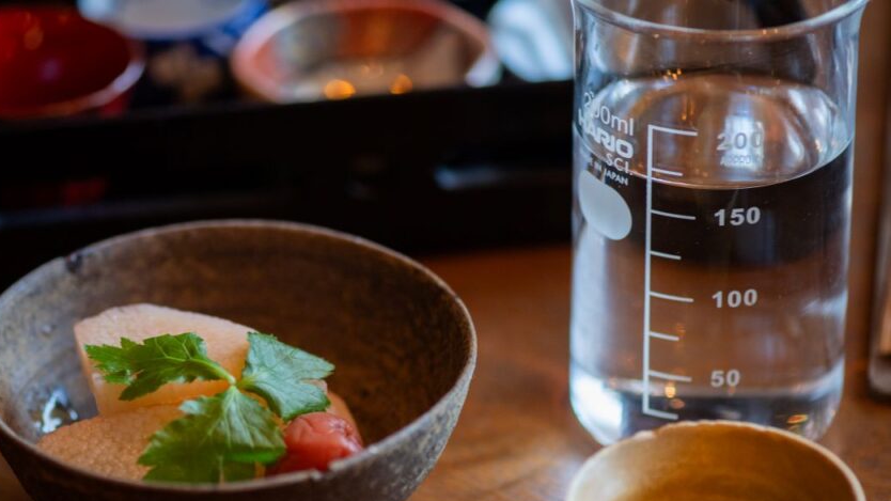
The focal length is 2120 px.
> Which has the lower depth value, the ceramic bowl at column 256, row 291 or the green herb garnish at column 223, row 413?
The green herb garnish is closest.
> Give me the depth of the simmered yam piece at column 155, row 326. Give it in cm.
Roughly 49.8 cm.
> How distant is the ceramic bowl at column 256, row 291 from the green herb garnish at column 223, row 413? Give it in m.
Roughly 0.082 m in a straight line.
